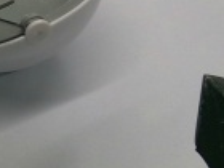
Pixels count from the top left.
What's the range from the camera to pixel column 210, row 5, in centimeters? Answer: 22.5
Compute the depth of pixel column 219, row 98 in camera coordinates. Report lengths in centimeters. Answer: 9.7
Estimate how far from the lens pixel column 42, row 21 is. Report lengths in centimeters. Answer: 12.3
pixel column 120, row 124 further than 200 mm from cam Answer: No.
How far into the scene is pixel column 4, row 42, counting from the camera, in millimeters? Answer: 122
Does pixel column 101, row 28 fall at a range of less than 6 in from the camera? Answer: No.
